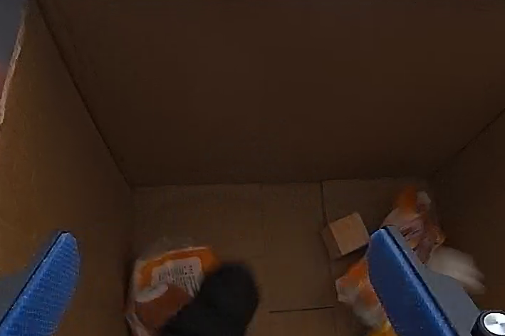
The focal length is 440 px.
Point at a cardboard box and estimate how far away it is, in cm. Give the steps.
Pixel: (347, 233)
Endpoints: (325, 244), (365, 227)
Size in the image = sqrt((365 - 325)**2 + (244 - 227)**2) = 43 px
Physical size ~ 4.4 cm
Distance = focal length * physical size / size in the image = 440 * 4.4 / 43 = 45.0 cm
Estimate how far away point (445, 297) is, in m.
0.080
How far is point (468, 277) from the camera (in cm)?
37.4
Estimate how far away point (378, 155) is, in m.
0.410
